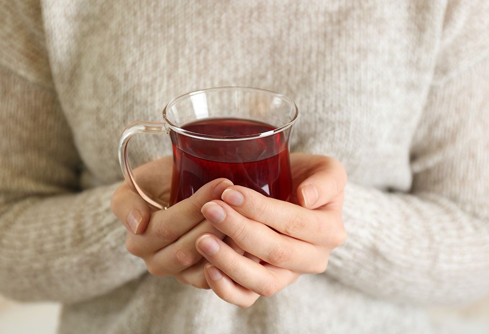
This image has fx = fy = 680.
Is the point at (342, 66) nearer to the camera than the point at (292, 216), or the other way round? Looks like the point at (292, 216).
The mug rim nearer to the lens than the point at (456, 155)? yes
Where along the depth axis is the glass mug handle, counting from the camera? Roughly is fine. Depth: 17 in.
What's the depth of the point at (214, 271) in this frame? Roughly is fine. The depth is 17 in.
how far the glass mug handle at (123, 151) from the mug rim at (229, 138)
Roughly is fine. My estimate is 3 in.
